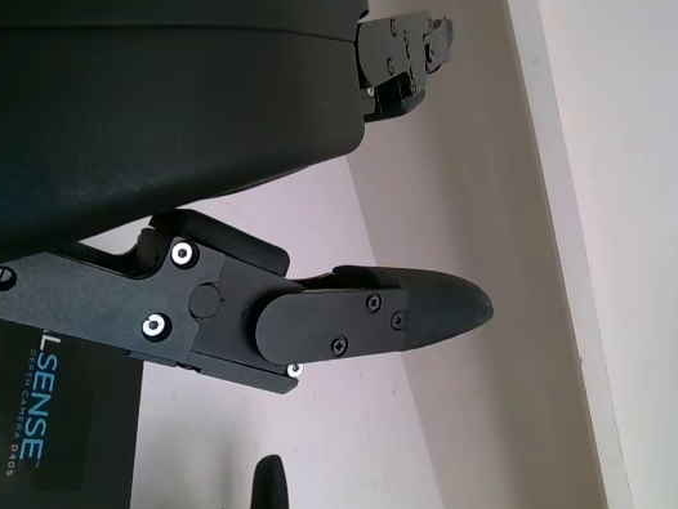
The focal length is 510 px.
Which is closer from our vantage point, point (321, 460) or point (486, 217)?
point (321, 460)

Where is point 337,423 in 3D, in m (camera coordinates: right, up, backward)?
(-0.002, -0.139, -0.416)

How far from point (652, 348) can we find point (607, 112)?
263mm

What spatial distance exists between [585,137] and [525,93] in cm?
7.7

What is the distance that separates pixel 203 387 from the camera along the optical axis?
0.935 ft

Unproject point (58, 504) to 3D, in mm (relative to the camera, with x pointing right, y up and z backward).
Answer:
(-94, -84, -165)

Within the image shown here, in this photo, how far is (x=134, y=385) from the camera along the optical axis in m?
0.21

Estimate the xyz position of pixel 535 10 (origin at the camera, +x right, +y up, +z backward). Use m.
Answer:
(0.191, 0.237, -0.496)

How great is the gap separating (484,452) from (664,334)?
264 millimetres

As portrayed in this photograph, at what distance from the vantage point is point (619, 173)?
524 millimetres

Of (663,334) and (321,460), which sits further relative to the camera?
(663,334)

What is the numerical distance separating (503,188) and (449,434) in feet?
1.05

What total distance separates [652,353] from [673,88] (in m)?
0.28

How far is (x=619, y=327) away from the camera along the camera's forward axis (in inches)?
22.60

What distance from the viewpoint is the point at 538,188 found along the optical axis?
551mm

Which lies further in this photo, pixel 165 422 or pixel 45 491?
pixel 165 422

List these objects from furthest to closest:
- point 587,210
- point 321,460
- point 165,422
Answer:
1. point 587,210
2. point 321,460
3. point 165,422

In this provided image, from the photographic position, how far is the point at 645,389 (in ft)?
1.92

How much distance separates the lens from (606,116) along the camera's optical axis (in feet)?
1.68

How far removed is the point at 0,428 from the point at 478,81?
516mm

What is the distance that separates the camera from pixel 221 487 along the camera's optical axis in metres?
0.28

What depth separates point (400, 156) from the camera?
58.5cm

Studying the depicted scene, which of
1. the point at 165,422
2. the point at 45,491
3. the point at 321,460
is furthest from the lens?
the point at 321,460
